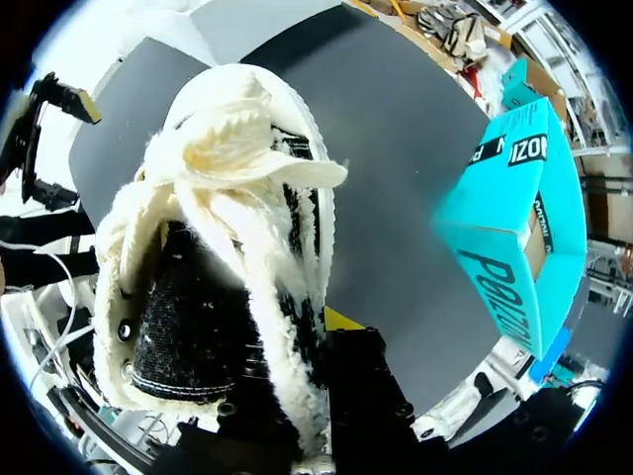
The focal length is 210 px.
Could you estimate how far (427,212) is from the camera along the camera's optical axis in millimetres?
270

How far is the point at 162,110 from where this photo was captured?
0.228 metres

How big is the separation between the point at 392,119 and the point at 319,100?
0.105 m

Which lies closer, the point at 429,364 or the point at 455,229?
the point at 455,229

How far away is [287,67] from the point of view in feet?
0.770

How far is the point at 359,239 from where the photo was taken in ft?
0.883

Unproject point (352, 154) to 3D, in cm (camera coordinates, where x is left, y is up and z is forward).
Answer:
(-4.5, 10.4, 25.6)

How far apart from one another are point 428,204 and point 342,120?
0.552 feet

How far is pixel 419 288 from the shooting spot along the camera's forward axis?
284mm

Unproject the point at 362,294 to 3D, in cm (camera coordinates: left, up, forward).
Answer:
(-6.3, -8.2, 27.9)

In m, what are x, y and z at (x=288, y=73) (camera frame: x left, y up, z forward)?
(0.043, 0.235, 0.236)

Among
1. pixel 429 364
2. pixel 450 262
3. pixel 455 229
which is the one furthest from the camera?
pixel 429 364

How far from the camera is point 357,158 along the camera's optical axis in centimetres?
25.7

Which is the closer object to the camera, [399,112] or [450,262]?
[399,112]

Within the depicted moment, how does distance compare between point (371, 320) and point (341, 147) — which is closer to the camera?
point (341, 147)

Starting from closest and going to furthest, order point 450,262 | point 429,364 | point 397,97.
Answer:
point 397,97
point 450,262
point 429,364

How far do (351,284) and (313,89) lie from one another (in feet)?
0.911

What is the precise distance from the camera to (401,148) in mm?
257

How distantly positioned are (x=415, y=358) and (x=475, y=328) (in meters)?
0.147

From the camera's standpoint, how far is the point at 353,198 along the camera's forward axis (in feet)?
0.861

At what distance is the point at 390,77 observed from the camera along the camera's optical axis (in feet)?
0.798

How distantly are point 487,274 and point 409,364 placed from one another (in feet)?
0.698

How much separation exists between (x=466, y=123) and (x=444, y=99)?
0.056 m
